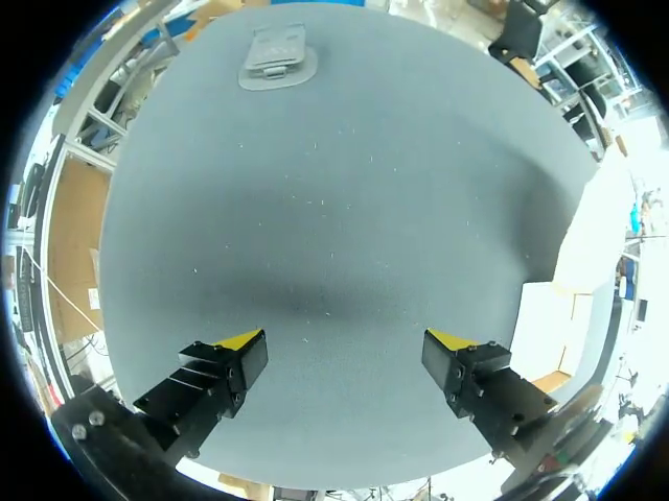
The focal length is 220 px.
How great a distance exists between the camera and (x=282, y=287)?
0.16m

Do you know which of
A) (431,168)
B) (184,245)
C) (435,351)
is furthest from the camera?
(431,168)

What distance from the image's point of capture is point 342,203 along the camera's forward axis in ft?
0.54

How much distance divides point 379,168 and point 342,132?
0.151ft

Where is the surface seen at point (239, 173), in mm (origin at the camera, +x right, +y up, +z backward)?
(-85, 69, -155)

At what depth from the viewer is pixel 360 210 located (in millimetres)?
167

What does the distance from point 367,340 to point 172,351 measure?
179 millimetres

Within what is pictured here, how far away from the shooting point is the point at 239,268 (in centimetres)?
15.5

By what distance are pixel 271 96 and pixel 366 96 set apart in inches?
3.58

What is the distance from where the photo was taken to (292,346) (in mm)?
159

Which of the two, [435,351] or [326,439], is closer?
[435,351]

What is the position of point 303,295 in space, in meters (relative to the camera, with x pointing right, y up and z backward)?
(-0.030, -0.028, -0.161)

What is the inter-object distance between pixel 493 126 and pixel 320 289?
0.28m

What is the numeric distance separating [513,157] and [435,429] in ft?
1.11

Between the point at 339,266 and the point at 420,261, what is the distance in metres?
0.07

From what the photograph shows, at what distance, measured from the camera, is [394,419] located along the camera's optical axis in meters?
0.17

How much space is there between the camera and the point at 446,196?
0.18m

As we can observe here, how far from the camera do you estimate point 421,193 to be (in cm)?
17.4

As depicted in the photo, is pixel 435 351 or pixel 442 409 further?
pixel 442 409

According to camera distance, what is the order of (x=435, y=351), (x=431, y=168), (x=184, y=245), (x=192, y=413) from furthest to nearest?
(x=431, y=168) → (x=184, y=245) → (x=435, y=351) → (x=192, y=413)

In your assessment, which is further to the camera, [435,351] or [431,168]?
[431,168]

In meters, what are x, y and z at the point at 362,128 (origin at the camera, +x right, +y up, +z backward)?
(0.015, 0.113, -0.168)

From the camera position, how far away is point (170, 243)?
0.15 m
